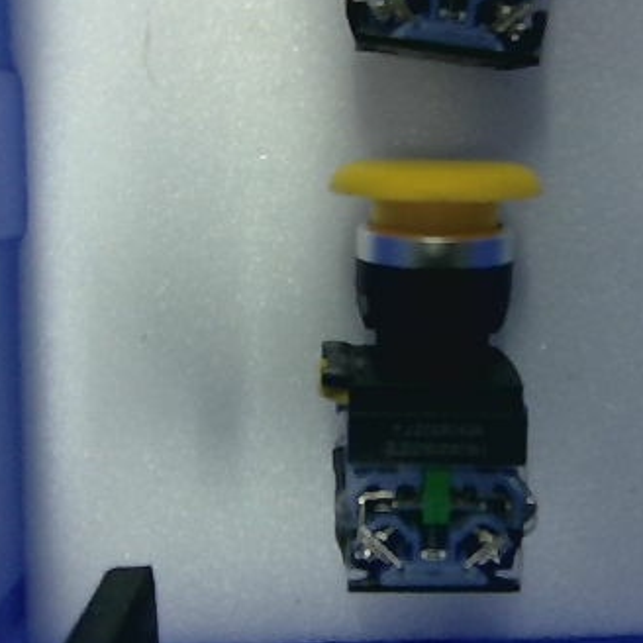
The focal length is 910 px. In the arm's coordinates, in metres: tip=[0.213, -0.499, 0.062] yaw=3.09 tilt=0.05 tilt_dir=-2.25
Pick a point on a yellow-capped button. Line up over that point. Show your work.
Yellow-capped button: at (438, 373)
Going straight down, the gripper lands at: (438, 569)
Gap right in the picture ≈ 0.001 m
Gap up in the picture ≈ 0.036 m
Picture right, in the arm's axes = (cos(yaw), sin(yaw)) = (cos(3.09), sin(3.09)) = (-0.999, 0.052)
Picture up, in the arm's axes = (-sin(yaw), cos(yaw)) = (-0.052, -0.999)
Move = gap right × picture right + gap up × picture up = 0.001 × (-0.999, 0.052) + 0.036 × (-0.052, -0.999) = (-0.003, -0.036) m
Target = tip + move = (0.213, -0.499) + (-0.003, -0.036) = (0.210, -0.535) m
Distance to move = √((-0.003)² + (-0.036)²) = 0.036 m
Lined up already (within 0.02 m)? 0.036 ≥ 0.02, so no
